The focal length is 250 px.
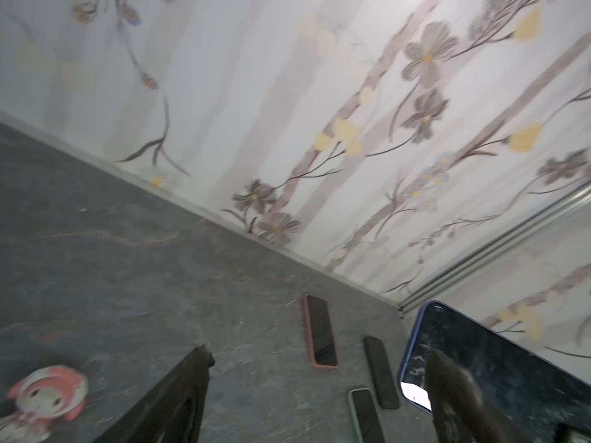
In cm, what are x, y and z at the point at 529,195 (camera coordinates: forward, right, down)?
(63.3, 65.8, -6.7)

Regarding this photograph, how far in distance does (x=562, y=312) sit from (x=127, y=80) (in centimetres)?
105.7

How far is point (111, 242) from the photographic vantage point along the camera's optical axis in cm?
41.4

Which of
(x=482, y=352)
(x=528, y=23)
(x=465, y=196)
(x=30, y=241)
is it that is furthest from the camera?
(x=465, y=196)

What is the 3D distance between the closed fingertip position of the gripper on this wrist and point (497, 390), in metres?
0.169

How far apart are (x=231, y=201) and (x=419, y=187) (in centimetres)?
46.8

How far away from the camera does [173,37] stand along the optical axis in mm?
400

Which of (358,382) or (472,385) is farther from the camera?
(358,382)

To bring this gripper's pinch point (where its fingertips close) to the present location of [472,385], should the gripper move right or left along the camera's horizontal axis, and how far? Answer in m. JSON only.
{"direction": "right", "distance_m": 0.044}

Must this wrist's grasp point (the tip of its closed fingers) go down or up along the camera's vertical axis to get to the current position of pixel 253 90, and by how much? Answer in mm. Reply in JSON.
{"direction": "up", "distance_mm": 272}

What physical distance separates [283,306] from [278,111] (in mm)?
377

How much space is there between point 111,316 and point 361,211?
53.0 centimetres

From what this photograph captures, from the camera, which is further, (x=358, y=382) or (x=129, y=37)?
(x=358, y=382)

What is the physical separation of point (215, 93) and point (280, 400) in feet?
1.668

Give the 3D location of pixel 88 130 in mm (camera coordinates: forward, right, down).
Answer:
(482, -370, -154)

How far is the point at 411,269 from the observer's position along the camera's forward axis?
82.1cm

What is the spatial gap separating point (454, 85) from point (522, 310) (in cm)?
60.7

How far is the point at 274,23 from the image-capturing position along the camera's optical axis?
0.392m

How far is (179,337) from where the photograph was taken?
0.388m

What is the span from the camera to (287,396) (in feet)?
1.416

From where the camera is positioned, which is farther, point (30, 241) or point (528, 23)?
point (528, 23)

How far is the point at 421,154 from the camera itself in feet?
1.811

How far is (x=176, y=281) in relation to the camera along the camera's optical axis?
0.437 metres

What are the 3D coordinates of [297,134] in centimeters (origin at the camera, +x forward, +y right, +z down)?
(50.8, 0.7, -16.7)

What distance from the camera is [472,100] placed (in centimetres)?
47.8

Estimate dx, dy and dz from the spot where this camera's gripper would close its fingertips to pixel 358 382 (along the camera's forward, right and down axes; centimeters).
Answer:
(45.2, 13.4, 28.6)

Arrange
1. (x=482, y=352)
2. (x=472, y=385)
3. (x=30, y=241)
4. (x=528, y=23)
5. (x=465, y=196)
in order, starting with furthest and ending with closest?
(x=465, y=196) → (x=528, y=23) → (x=30, y=241) → (x=482, y=352) → (x=472, y=385)
